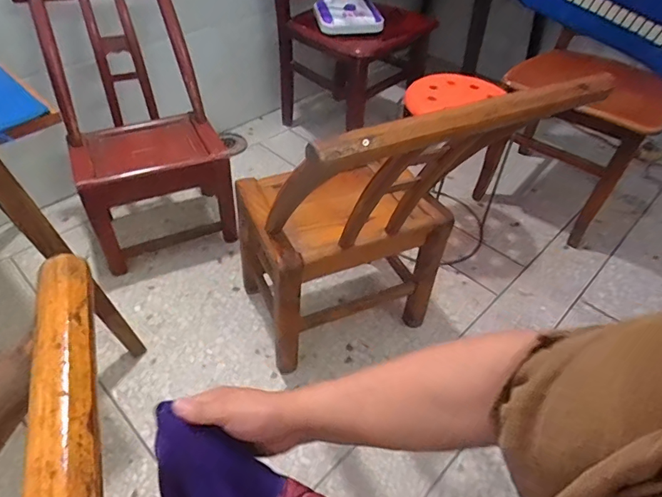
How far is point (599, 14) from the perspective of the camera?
4.178 ft

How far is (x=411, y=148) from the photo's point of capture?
51.1 centimetres

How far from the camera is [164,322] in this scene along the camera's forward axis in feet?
3.808

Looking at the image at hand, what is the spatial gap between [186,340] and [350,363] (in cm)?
40.5

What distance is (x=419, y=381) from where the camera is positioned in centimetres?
39.9

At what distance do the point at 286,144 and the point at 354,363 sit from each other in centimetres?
106.6

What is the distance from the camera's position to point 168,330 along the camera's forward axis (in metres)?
1.144

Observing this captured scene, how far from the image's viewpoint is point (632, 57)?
1.275m

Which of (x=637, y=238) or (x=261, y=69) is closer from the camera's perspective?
(x=637, y=238)

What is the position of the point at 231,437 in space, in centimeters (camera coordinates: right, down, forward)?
(-9.3, 17.5, 42.8)

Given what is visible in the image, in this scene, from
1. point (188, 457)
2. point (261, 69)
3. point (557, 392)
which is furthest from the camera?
point (261, 69)

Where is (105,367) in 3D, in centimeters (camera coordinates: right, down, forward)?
(-52.1, 27.5, 105.0)

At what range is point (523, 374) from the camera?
1.107ft

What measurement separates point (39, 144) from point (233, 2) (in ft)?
2.512

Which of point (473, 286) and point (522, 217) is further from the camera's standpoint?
point (522, 217)

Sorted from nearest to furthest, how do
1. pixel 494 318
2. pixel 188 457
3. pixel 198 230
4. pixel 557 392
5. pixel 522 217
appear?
pixel 557 392 → pixel 188 457 → pixel 494 318 → pixel 198 230 → pixel 522 217

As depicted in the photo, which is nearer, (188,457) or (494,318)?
(188,457)

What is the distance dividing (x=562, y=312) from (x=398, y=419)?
3.249 ft

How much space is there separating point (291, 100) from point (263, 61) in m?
0.186

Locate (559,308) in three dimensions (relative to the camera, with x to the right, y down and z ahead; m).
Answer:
(0.595, 0.157, 1.235)

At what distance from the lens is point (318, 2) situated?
1548mm

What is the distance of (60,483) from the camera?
0.735 feet

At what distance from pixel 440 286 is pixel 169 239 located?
78.4 centimetres
